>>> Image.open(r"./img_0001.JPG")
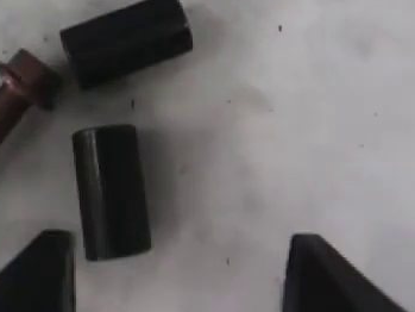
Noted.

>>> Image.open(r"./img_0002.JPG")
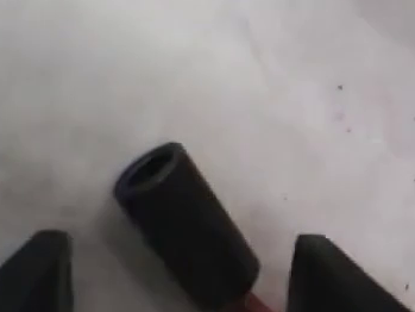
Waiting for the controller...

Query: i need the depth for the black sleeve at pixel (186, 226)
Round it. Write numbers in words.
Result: twelve centimetres
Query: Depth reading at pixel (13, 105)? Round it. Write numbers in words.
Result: twelve centimetres
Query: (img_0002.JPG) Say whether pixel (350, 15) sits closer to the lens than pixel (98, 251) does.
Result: no
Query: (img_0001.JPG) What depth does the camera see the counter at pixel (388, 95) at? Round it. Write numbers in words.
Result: eighteen centimetres
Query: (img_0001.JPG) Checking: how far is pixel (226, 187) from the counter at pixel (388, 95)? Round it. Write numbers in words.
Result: six centimetres
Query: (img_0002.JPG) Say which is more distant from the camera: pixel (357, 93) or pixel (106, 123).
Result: pixel (357, 93)
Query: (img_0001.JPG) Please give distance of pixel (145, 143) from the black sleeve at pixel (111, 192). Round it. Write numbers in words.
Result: two centimetres
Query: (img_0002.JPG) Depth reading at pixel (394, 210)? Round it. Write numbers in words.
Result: eighteen centimetres
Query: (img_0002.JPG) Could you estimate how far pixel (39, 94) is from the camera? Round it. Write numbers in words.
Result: twelve centimetres
